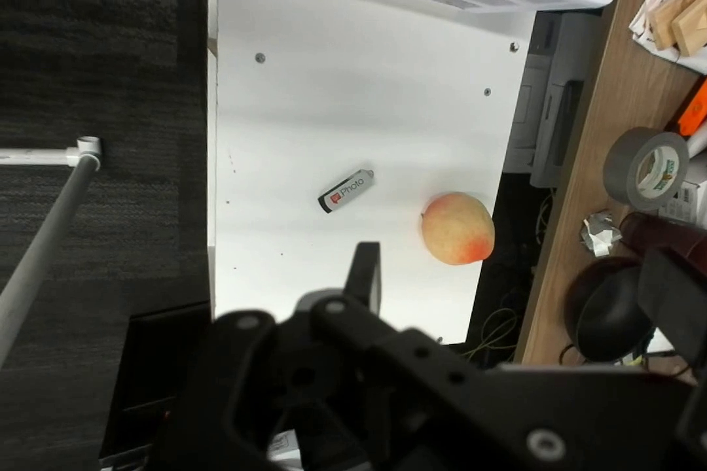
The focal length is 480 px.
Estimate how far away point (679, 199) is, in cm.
73.6
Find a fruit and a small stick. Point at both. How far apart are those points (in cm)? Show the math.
Fruit: at (458, 229), depth: about 46.7 cm
Small stick: at (346, 190), depth: about 46.3 cm
Gap across the image: about 11.5 cm
Depth gap = 46.7 - 46.3 = 0.4 cm
Total distance = sqrt(gap across the image^2 + depth gap^2) = sqrt(11.5^2 + 0.4^2) = 11.5 cm
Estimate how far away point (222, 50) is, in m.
0.39
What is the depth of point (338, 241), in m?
0.49
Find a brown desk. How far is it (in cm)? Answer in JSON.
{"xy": [610, 91], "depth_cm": 65.4}
